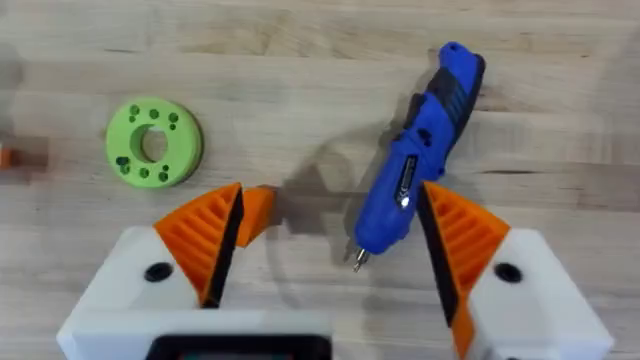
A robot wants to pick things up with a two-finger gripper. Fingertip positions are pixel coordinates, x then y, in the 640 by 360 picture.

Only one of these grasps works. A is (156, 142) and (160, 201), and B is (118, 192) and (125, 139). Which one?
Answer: A

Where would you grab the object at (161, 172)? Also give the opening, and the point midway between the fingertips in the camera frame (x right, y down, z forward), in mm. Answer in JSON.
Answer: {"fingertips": [[159, 141], [164, 90]], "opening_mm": 51, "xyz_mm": [-162, -59, 364]}

